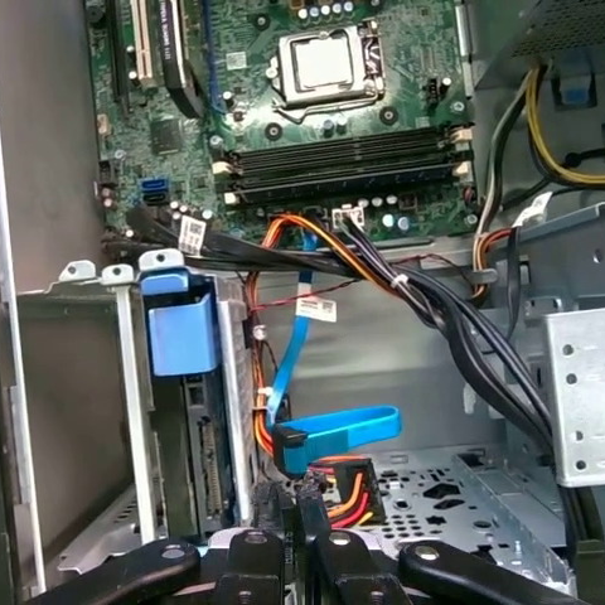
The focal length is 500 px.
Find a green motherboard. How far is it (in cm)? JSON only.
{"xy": [338, 97], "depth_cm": 32.0}
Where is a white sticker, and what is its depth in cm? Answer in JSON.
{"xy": [192, 227], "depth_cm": 26.0}
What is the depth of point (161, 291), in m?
0.188
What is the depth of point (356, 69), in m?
0.319
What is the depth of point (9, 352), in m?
0.188
